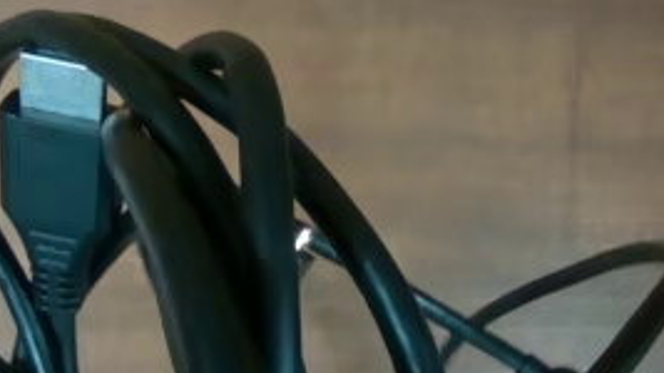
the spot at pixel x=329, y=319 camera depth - 31.4 cm
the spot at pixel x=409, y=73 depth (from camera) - 33.0 cm
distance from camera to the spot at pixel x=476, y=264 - 32.9 cm
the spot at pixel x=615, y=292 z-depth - 34.1 cm
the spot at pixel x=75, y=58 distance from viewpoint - 10.9 cm
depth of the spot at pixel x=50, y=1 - 30.2 cm
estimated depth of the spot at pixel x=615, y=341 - 32.8 cm
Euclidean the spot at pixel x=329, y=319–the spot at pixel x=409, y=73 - 10.4 cm
